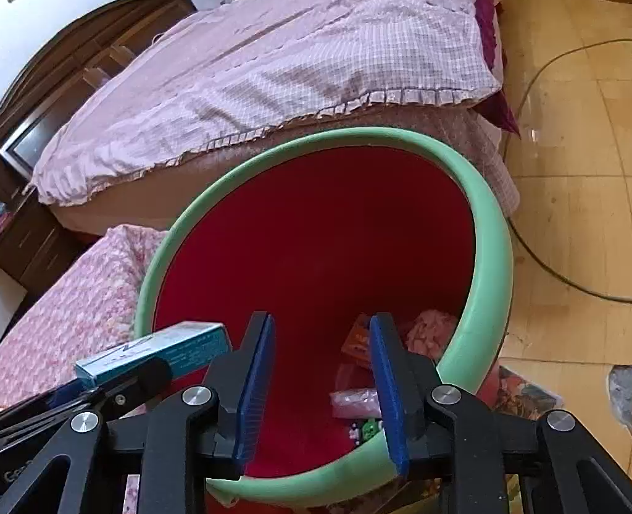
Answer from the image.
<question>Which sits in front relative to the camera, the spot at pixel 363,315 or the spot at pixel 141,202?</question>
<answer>the spot at pixel 363,315</answer>
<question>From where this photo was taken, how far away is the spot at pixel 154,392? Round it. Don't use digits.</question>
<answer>seventeen centimetres</answer>
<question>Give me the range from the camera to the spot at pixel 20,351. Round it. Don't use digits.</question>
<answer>thirty-eight centimetres</answer>
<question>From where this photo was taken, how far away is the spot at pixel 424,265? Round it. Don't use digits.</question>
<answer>thirty-three centimetres</answer>
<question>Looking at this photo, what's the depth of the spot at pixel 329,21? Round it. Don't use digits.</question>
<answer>seventy-five centimetres</answer>
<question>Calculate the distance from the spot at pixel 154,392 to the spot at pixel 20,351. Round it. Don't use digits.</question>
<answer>thirty-seven centimetres</answer>
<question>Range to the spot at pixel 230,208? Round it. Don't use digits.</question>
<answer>thirty centimetres</answer>
